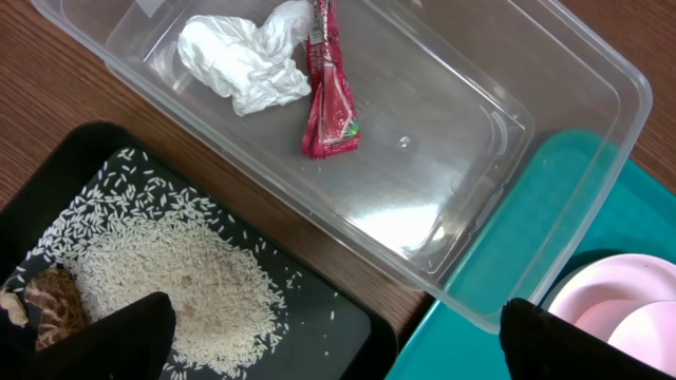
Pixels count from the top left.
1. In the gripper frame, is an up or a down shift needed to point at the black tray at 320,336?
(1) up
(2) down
2
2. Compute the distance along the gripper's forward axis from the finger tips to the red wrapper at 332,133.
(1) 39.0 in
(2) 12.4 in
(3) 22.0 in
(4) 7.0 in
4
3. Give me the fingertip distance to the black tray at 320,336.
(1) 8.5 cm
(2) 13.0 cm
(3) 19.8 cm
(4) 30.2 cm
3
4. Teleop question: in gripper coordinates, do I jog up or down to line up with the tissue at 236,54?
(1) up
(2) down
1
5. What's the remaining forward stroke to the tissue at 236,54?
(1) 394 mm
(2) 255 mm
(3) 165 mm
3
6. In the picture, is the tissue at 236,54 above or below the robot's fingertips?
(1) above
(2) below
1
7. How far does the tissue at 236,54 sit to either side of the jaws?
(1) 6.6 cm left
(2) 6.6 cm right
1
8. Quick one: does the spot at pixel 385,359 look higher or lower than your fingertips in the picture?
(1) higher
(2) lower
2
